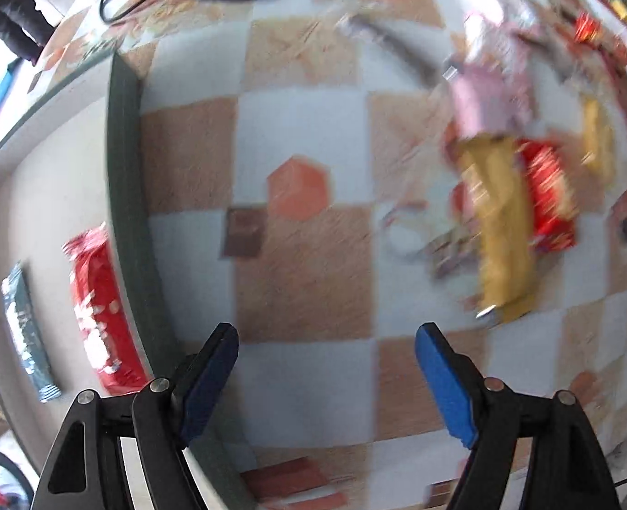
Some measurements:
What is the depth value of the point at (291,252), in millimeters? About 128 mm from the camera.
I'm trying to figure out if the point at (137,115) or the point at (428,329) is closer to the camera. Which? The point at (428,329) is closer to the camera.
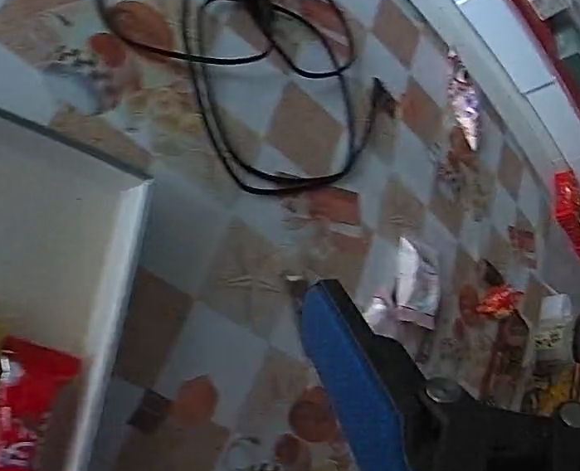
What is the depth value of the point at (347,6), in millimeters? About 442 mm from the camera.
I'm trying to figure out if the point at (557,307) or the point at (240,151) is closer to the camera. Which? The point at (240,151) is closer to the camera.
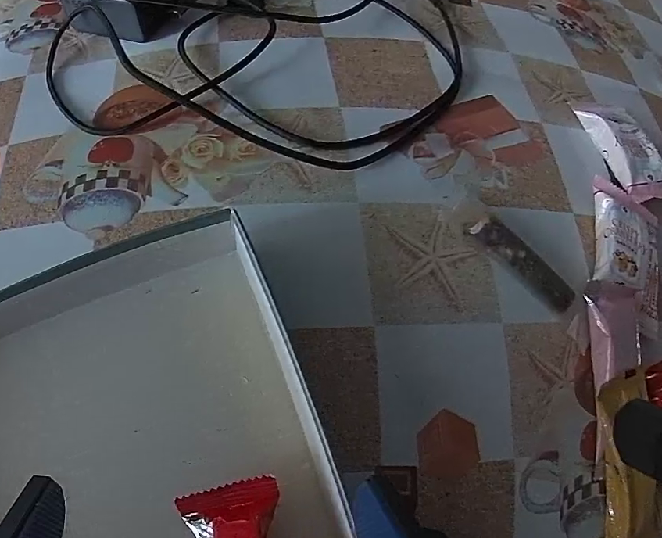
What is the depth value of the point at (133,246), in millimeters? About 182 mm from the camera.
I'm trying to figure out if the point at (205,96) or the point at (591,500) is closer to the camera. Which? The point at (591,500) is closer to the camera.
